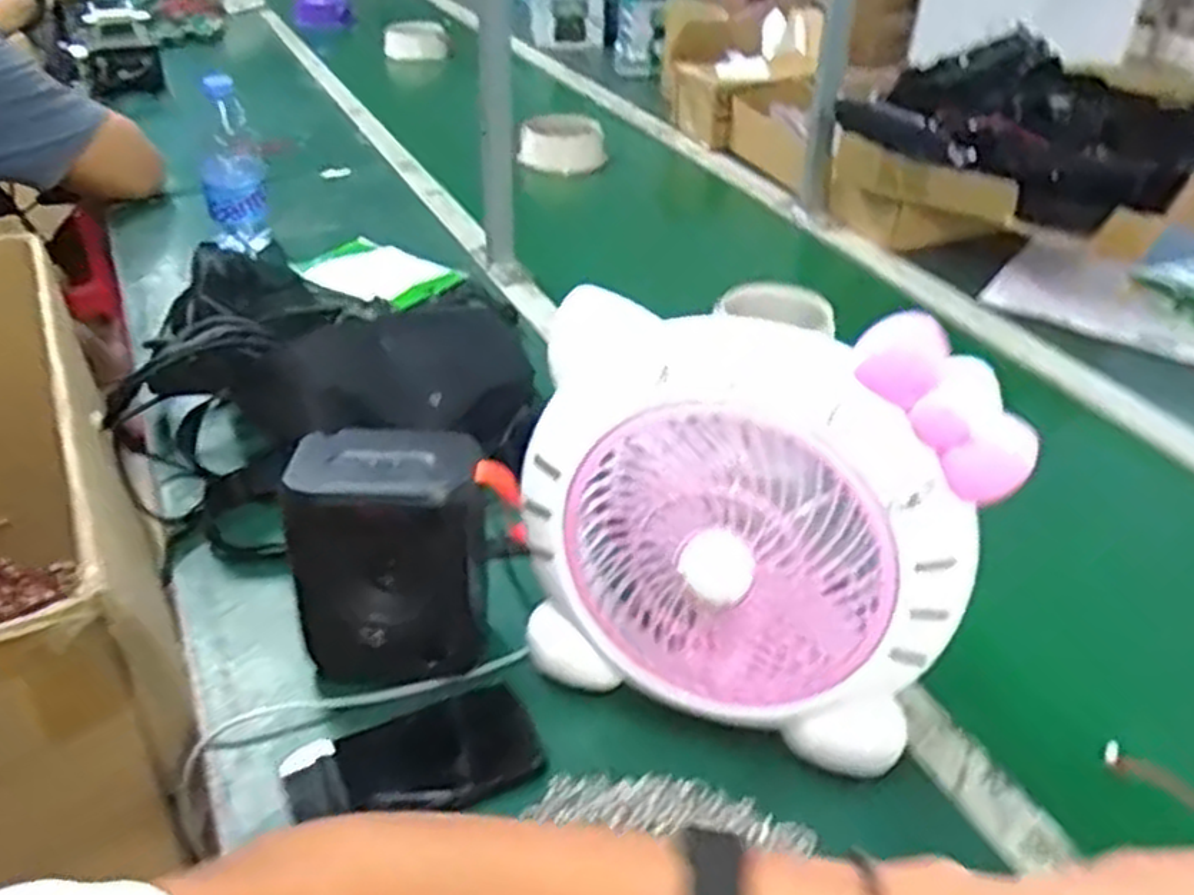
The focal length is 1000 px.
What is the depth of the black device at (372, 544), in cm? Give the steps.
Edge pixels: (384, 430), (384, 687)
Physical size ≈ 15.9 cm
Size in the image = 687 - 430 = 257 px
Depth = focal length · physical size / size in the image = 1000 · 15.9 / 257 = 61.9 cm
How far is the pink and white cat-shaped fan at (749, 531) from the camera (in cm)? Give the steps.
Edge pixels: (520, 470), (1036, 467)
Physical size ≈ 29.3 cm
Size in the image = √((1036 - 520)² + (470 - 467)²) = 516 px
Depth = focal length · physical size / size in the image = 1000 · 29.3 / 516 = 56.8 cm
